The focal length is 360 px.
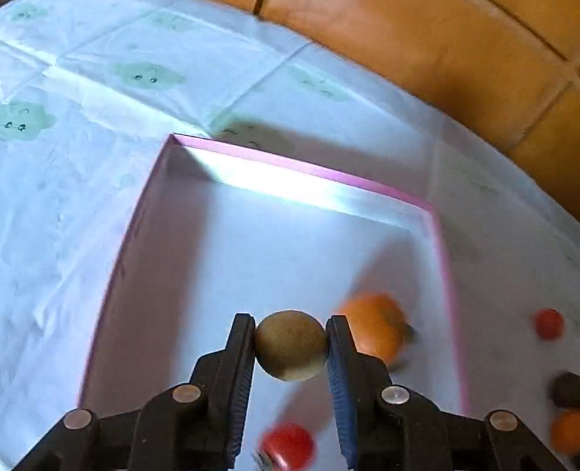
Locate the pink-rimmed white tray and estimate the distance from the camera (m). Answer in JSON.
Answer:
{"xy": [397, 249], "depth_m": 0.247}

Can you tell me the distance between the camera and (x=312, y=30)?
1.333 ft

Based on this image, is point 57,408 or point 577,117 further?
point 577,117

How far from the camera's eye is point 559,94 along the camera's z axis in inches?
13.09

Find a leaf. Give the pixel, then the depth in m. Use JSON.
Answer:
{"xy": [408, 332], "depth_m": 0.171}

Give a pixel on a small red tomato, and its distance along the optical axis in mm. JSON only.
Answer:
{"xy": [289, 447], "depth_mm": 134}

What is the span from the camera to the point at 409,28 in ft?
1.183

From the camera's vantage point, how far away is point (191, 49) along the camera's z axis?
0.311m

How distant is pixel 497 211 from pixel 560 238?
131 mm

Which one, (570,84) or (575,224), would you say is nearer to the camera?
(570,84)

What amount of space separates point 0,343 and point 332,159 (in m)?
0.259

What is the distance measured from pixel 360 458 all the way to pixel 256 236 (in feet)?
0.535

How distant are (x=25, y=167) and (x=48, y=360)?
13.3 centimetres

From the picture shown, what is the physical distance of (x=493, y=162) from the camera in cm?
38.3

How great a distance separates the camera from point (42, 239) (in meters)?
0.172

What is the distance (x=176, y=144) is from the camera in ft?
0.680

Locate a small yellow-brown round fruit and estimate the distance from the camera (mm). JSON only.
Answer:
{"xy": [292, 344], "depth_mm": 102}

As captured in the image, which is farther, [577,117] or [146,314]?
[577,117]

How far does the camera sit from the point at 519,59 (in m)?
0.328

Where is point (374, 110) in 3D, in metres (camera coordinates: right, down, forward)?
(0.086, -0.127, 0.346)

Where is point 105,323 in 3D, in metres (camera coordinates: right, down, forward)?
(-0.081, 0.039, 0.141)
